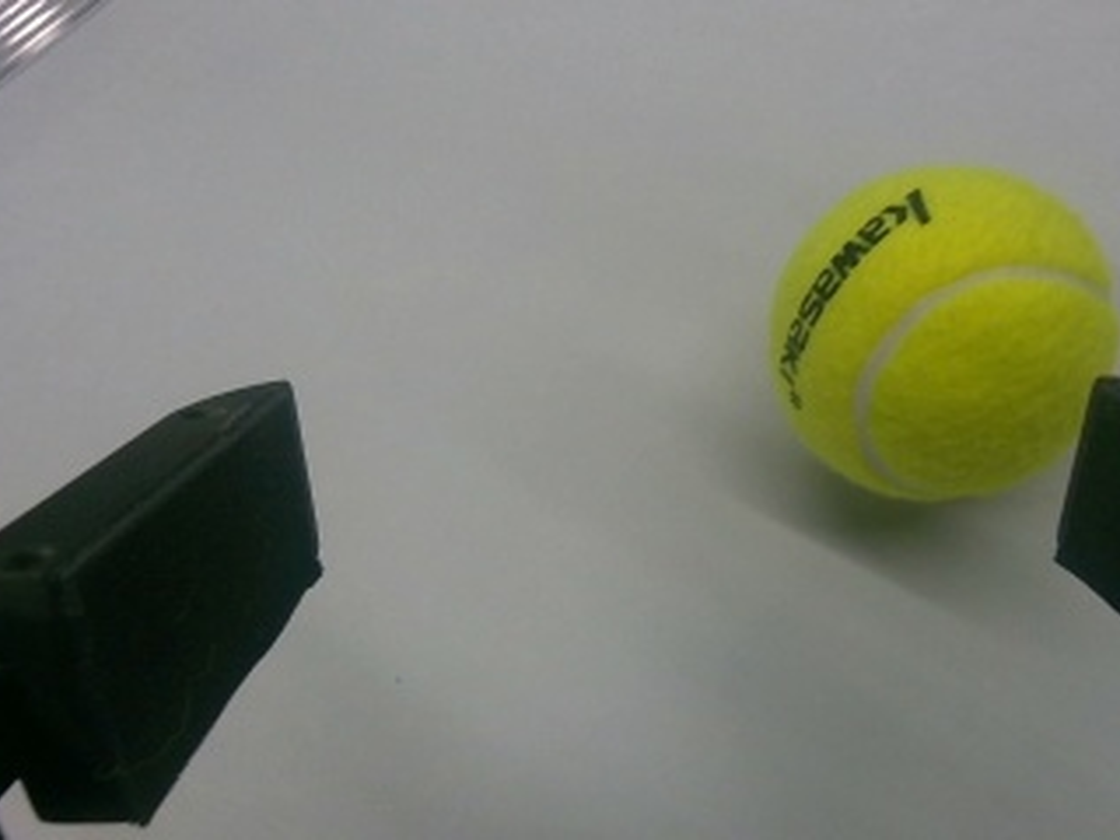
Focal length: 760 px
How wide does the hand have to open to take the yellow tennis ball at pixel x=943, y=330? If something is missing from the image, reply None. around 6.0 cm
